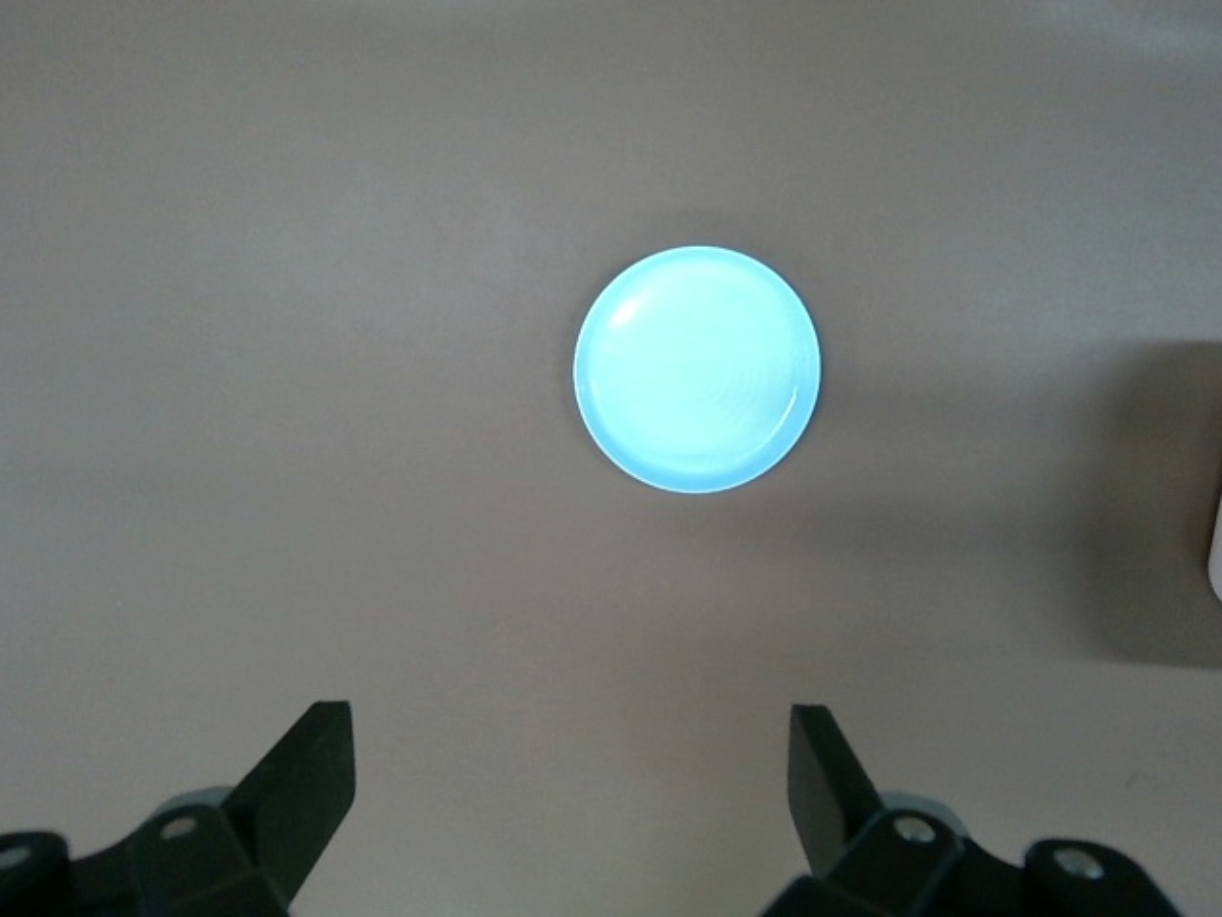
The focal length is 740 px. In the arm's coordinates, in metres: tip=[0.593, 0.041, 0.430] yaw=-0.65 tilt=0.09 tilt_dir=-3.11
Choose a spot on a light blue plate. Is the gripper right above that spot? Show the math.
Light blue plate: at (697, 363)
Going straight down, the gripper lands at: (641, 468)
Offset right in the image: about 0.044 m
Offset up in the image: about 0.081 m
Image right, in the arm's axes = (cos(yaw), sin(yaw)) = (cos(-0.65), sin(-0.65)) = (0.796, -0.605)
Image up, in the arm's axes = (-sin(yaw), cos(yaw)) = (0.605, 0.796)
Move = offset right * image right + offset up * image up = 0.044 * (0.796, -0.605) + 0.081 * (0.605, 0.796) = (0.084, 0.038) m
Target = tip + move = (0.593, 0.041) + (0.084, 0.038) = (0.677, 0.079) m
Distance to move = sqrt(0.084^2 + 0.038^2) = 0.092 m
Lined up (within 0.02 m)? 0.092 >= 0.02, so no
